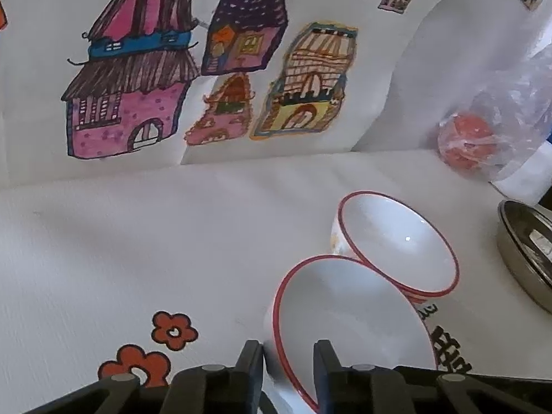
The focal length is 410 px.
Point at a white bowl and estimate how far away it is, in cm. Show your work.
Pixel: (377, 231)
Edge pixels: (338, 208), (457, 282)
Size in the image = sqrt((457 - 338)^2 + (282 - 208)^2) = 140 px
Real size: about 8.9 cm
Distance = focal length * real size / size in the image = 410 * 8.9 / 140 = 26.1 cm
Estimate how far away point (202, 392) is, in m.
0.087
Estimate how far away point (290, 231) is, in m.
0.277
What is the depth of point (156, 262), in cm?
21.5
